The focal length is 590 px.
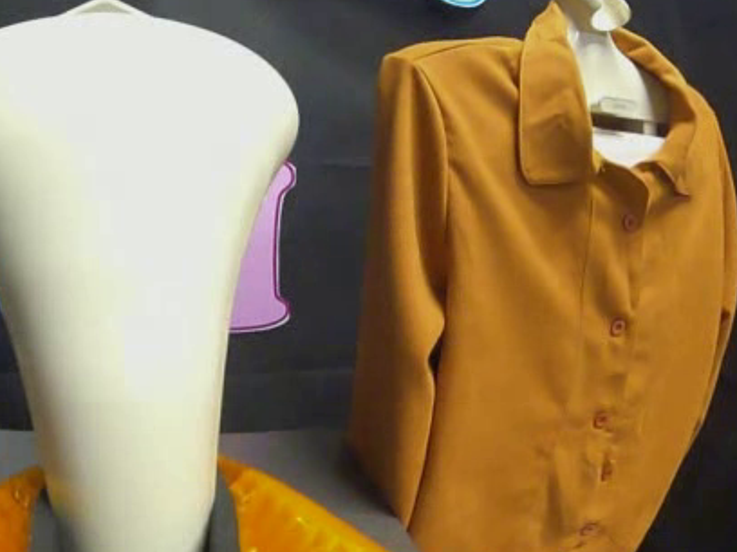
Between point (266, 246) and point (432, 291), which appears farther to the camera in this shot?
point (266, 246)

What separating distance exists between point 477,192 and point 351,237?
0.565m

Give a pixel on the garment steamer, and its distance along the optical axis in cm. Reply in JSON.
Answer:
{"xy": [107, 294], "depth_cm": 9.4}

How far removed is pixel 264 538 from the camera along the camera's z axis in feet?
0.344

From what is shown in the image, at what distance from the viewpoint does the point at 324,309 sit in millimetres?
977

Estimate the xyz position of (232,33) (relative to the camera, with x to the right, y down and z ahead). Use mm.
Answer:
(-190, -431, 830)

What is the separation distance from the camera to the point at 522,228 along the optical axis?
0.442 meters

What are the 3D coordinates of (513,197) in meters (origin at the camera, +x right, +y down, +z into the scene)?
(0.113, -0.062, 0.436)

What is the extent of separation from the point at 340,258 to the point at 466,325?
22.04 inches

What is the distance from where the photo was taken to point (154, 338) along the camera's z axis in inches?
3.90

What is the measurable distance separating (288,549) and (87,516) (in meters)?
0.039

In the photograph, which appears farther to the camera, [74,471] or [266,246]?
[266,246]

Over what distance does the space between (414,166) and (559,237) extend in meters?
0.141

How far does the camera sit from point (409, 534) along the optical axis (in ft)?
1.402

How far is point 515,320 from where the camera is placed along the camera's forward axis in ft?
1.475

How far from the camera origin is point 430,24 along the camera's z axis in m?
1.008

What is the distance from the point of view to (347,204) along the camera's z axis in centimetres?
96.1

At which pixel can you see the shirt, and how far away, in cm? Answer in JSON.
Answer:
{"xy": [559, 312], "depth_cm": 46.6}

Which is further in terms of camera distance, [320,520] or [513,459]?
[513,459]
